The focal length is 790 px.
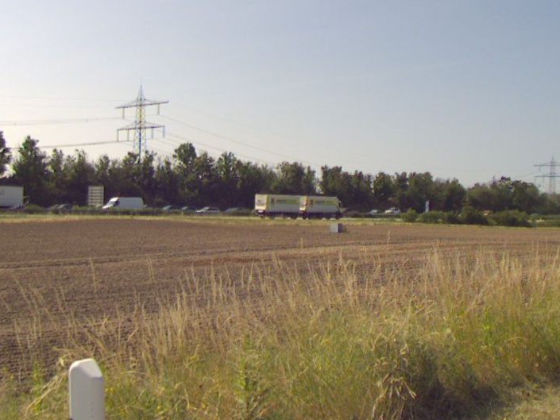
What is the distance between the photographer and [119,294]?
759 inches

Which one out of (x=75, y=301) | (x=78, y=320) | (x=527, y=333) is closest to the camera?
(x=527, y=333)

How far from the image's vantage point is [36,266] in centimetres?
2667

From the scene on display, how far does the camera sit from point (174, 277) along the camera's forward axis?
2353 cm

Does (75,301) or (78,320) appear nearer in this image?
(78,320)

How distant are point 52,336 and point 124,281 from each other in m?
9.30

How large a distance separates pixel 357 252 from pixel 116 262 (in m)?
11.4

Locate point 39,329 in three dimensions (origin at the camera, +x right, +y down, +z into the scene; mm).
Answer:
(-4319, 2061, 13698)

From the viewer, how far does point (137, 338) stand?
13.2m

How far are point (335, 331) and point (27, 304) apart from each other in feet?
38.0

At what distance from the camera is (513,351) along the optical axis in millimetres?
8552

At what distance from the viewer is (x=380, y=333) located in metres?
6.83

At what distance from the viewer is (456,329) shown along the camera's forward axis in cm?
785

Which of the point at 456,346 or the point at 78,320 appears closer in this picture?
the point at 456,346

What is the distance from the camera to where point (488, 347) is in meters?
8.55

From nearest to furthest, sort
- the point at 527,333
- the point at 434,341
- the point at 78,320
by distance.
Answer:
1. the point at 434,341
2. the point at 527,333
3. the point at 78,320

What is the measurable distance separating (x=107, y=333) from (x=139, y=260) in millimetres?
16366

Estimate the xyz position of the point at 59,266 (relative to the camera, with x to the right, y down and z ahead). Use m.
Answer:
(-7.76, 1.91, 27.00)

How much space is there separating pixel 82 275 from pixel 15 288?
4696 mm

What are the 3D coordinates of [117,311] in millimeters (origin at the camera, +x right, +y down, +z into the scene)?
(-3472, 2072, 16390)

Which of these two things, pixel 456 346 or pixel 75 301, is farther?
pixel 75 301

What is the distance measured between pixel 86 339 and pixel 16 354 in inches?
60.0

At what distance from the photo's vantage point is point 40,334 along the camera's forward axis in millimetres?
13289
